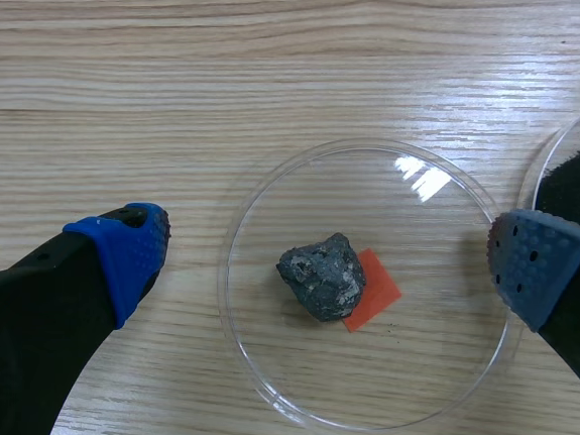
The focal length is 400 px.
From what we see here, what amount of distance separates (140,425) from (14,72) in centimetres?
14.3

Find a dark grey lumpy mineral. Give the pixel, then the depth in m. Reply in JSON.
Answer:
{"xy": [323, 276], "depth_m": 0.115}

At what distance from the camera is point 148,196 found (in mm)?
142

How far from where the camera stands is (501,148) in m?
0.131

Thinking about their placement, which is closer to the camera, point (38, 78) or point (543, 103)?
point (543, 103)

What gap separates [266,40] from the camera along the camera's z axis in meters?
0.143

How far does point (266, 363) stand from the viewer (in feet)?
0.431

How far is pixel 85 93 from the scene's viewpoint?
149 mm

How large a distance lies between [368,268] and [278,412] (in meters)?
0.056

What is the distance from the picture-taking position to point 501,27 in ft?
0.442

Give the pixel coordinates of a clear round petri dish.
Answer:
(261, 374)

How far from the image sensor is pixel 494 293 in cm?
12.6

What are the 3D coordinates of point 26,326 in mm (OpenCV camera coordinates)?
(-45, 18, 66)

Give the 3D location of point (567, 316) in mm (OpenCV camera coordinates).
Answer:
(58, 21, 82)

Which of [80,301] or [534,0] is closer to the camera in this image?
[80,301]

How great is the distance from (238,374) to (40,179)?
103 mm

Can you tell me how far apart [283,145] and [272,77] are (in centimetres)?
2.6

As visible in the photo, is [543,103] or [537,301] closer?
[537,301]

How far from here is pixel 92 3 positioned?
0.153 meters
